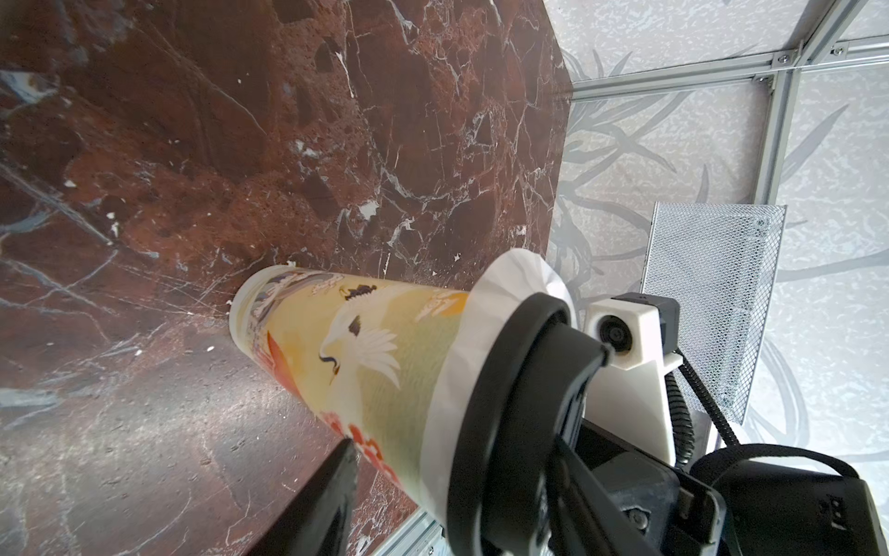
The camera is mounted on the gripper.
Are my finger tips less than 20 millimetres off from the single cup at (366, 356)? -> no
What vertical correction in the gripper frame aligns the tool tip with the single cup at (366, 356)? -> up by 21 millimetres
